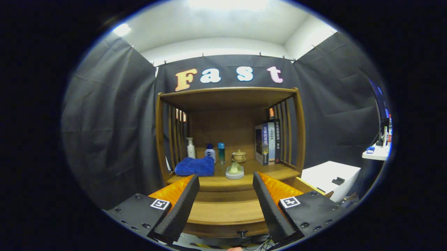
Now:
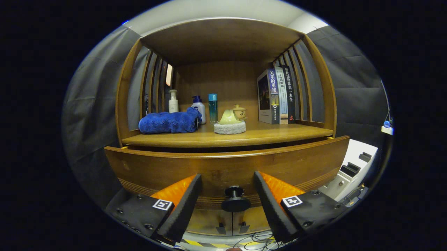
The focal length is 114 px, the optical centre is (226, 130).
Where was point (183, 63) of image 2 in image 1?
[194, 110]
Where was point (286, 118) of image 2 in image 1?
[273, 161]
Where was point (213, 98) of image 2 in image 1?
[222, 146]
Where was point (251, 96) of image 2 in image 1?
[250, 140]
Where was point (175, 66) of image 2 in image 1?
[188, 113]
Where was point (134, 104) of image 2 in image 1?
[147, 134]
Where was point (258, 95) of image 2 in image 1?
[255, 140]
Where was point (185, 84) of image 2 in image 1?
[198, 130]
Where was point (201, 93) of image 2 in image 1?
[211, 138]
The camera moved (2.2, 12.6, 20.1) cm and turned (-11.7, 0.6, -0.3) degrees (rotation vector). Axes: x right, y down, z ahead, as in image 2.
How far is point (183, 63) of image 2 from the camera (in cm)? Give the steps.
Match in image 1: (194, 110)
Lens distortion: too large to triangulate
Depth by eye ≈ 48.8 cm
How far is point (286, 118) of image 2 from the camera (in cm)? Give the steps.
Match in image 1: (273, 161)
Lens distortion: too large to triangulate
Depth by eye ≈ 39.6 cm
